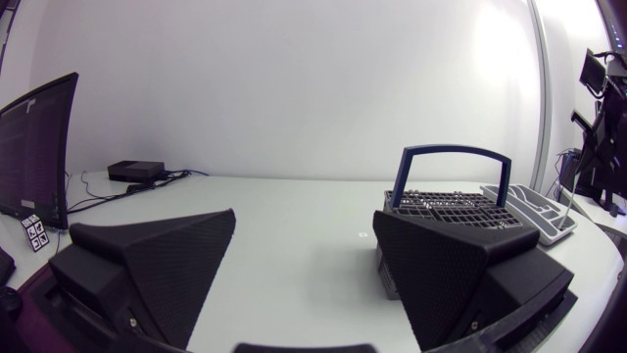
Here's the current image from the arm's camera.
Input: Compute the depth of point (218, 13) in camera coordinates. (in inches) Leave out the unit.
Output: 26.0
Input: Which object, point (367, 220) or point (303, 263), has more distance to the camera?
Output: point (367, 220)
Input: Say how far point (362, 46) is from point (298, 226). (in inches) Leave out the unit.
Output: 25.1
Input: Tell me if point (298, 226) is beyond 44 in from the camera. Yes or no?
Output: No.
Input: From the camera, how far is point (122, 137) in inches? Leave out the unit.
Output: 30.0
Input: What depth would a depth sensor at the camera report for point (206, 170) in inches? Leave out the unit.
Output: 31.7
